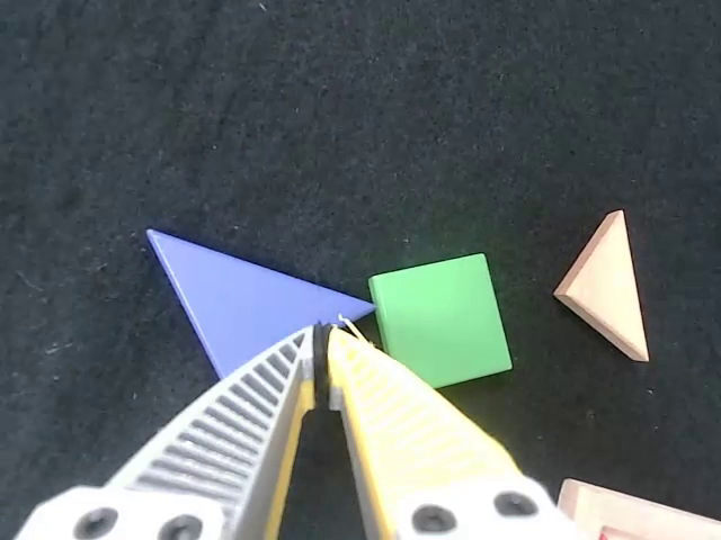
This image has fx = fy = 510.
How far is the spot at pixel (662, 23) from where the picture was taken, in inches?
7.2 in.

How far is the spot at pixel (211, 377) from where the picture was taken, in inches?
5.6 in.

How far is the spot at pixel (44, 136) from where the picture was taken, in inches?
5.6 in.

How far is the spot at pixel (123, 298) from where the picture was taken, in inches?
5.6 in.

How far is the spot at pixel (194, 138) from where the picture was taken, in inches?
5.9 in.

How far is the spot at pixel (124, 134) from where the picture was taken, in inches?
5.8 in.

